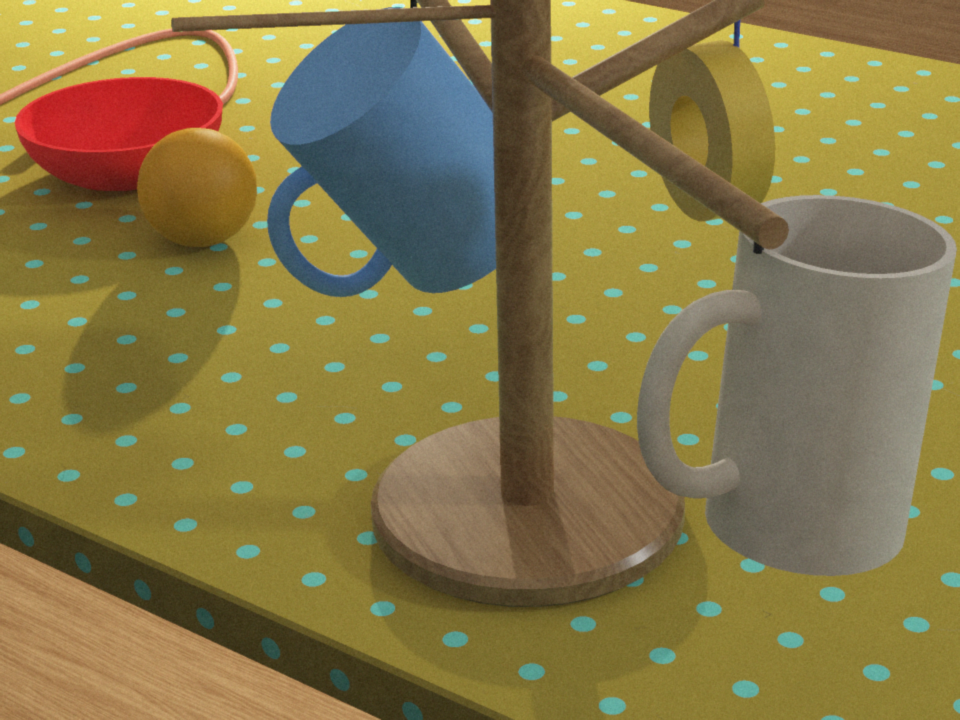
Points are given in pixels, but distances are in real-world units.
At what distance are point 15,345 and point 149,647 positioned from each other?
1.270 metres

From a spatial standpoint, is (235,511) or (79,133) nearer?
(235,511)

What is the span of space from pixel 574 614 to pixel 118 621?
156.0cm

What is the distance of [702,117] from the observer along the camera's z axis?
0.769 metres

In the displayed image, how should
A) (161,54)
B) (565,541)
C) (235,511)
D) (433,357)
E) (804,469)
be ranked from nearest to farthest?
(804,469) → (565,541) → (235,511) → (433,357) → (161,54)

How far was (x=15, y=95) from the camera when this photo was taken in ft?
4.174

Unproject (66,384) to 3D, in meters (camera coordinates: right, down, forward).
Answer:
(-0.204, 0.012, 0.919)

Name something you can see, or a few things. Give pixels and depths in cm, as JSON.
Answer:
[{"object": "ball", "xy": [197, 187], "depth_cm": 101.3}]

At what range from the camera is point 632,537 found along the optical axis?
30.14 inches

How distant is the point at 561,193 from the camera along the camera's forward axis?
3.642 ft

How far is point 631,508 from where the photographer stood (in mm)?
785

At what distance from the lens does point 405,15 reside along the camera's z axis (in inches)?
26.63

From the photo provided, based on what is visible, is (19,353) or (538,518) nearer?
(538,518)

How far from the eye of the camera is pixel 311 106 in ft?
2.655

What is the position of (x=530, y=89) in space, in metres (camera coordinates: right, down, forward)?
(0.019, -0.102, 0.699)

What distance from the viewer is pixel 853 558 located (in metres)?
0.588

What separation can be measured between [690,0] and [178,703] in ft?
8.521

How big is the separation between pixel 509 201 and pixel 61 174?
462 mm
